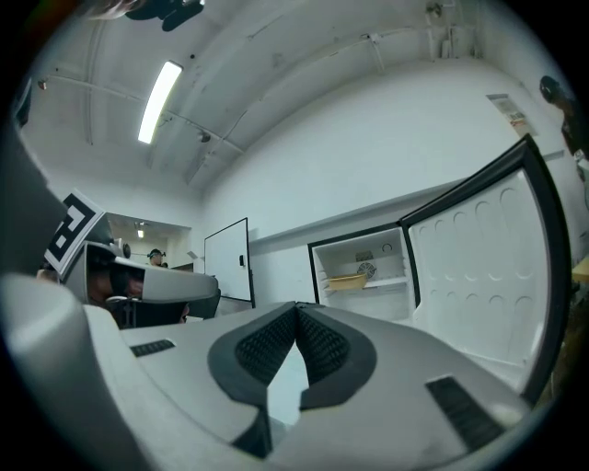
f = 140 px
1. Estimate the distance from the camera to the spot at pixel (364,260).
[1] 1.0m
[2] 0.7m
[3] 0.5m
2
2. Between the spot at pixel (304,163) and the spot at pixel (364,260), what's the distance?
[1] 2.3m
[2] 1.1m
[3] 5.0m
2
3. How long would a straight line from the spot at pixel (195,166) to the spot at pixel (409,191) be?
[1] 1.7m
[2] 3.3m
[3] 0.9m
2
4. Give an estimate of the distance between the spot at pixel (290,271) and the spot at pixel (407,234).
[1] 0.2m
[2] 1.2m
[3] 0.3m
[4] 0.6m
2
